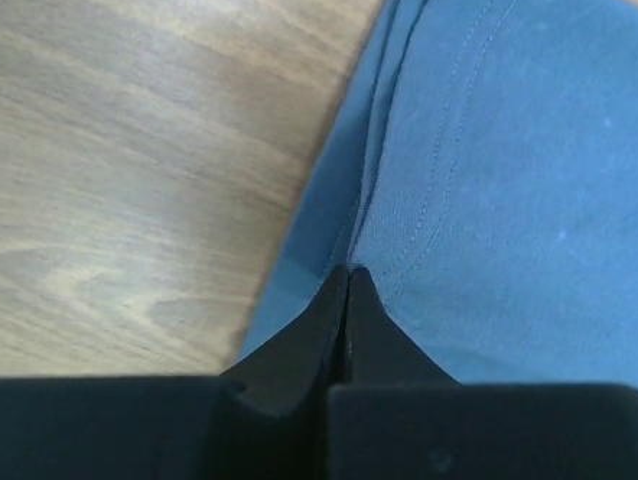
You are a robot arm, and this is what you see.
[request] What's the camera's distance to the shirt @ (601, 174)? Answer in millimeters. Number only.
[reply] 174
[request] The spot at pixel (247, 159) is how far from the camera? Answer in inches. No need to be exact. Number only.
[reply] 7
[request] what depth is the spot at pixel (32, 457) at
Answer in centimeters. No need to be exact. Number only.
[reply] 3
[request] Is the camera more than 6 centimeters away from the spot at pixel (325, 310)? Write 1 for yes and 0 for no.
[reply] 1
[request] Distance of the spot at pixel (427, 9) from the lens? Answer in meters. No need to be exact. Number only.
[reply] 0.16
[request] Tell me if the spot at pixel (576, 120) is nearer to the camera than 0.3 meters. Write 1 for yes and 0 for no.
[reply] 1
